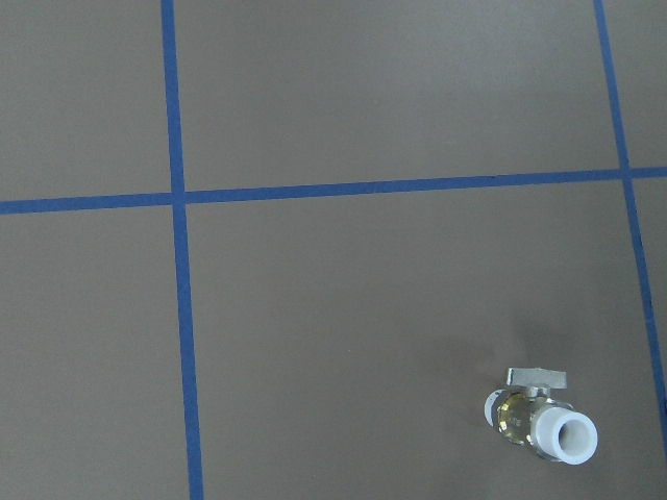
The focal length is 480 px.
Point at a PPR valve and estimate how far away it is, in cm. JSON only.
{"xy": [538, 422], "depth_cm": 34.1}
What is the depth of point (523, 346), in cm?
42.4
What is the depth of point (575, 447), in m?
0.330
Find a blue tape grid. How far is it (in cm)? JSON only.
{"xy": [179, 198], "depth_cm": 38.9}
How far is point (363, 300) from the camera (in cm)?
40.5
